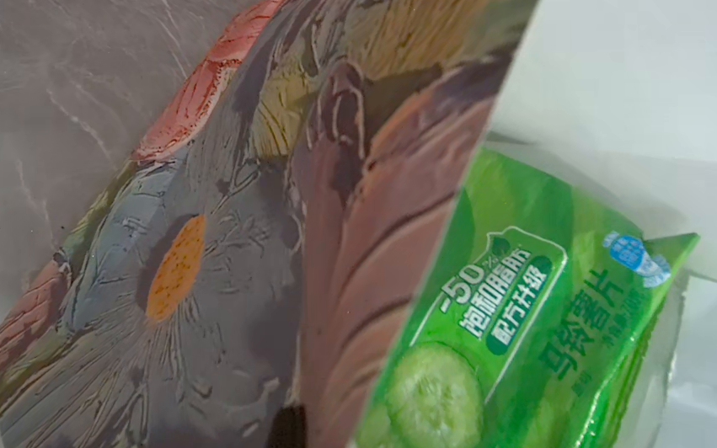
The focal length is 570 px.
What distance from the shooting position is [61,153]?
0.326 m

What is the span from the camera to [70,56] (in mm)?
334

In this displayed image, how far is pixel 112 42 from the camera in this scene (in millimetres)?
341

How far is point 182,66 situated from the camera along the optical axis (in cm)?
35.0

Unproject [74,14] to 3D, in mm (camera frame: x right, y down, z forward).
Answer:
(-185, -127, 337)

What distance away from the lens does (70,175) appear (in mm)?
326

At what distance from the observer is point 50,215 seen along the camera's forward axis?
0.321 m

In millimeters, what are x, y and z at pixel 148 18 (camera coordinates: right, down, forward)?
(-140, -128, 350)

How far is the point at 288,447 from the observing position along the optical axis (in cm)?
8.9

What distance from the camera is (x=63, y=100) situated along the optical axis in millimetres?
330

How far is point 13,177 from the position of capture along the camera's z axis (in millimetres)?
318

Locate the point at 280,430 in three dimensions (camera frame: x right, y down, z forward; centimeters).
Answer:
(-1.2, 2.8, 9.2)
